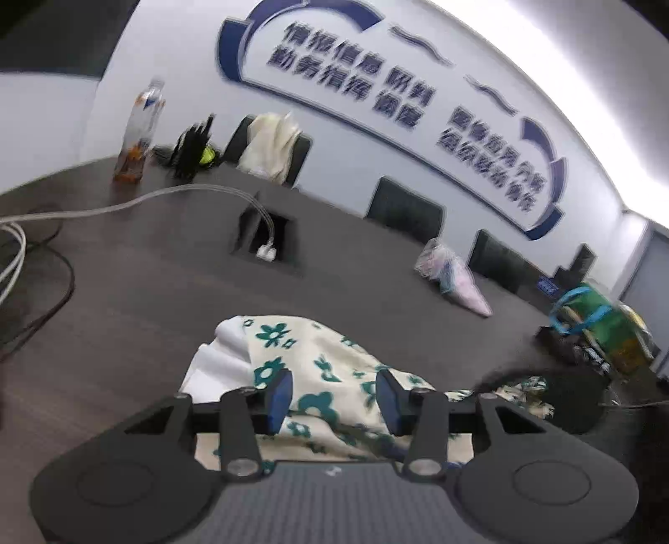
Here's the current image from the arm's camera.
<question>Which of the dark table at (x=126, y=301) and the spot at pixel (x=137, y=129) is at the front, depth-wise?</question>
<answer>The dark table at (x=126, y=301)</answer>
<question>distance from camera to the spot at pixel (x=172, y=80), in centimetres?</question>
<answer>191 centimetres</answer>
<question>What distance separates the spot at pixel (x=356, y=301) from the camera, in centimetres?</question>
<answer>48 centimetres</answer>
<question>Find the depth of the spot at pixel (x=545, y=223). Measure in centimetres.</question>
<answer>298 centimetres</answer>
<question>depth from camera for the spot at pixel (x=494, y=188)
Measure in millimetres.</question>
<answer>2748 millimetres</answer>
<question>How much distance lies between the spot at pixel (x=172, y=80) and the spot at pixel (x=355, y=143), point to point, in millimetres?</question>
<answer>1768 millimetres</answer>
